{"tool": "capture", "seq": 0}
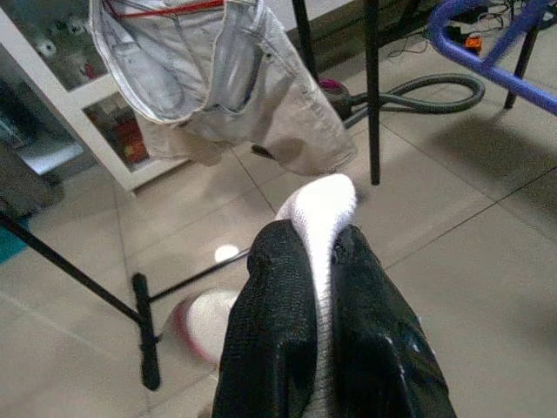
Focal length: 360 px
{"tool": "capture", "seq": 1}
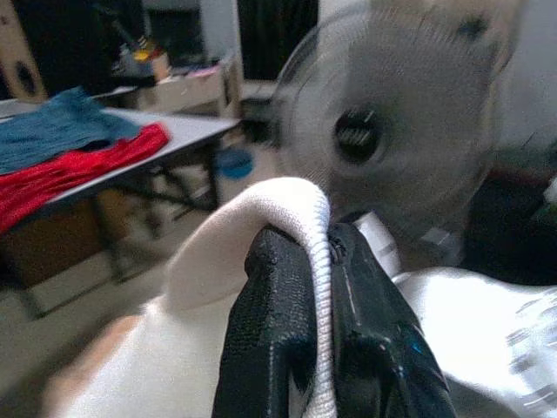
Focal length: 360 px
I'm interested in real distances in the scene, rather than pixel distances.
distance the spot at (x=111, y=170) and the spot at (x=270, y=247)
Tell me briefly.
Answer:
About 26 inches.
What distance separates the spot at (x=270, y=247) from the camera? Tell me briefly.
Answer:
Roughly 3 inches.
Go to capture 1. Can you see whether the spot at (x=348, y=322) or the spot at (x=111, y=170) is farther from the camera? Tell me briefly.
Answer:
It would be the spot at (x=111, y=170).
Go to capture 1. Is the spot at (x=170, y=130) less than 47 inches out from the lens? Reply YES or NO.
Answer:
YES
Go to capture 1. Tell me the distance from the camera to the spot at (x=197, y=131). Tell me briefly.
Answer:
I'd estimate 33 inches.
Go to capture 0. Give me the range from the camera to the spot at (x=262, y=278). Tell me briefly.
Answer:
Looks like 3 inches.
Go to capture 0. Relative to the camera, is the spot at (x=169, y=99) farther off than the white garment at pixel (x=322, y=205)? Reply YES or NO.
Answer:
YES
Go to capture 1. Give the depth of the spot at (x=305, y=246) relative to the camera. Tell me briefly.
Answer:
Maybe 3 inches.
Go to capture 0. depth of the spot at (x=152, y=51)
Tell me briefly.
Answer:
Maybe 24 inches.
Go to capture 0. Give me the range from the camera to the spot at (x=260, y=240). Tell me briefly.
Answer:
That's 3 inches.
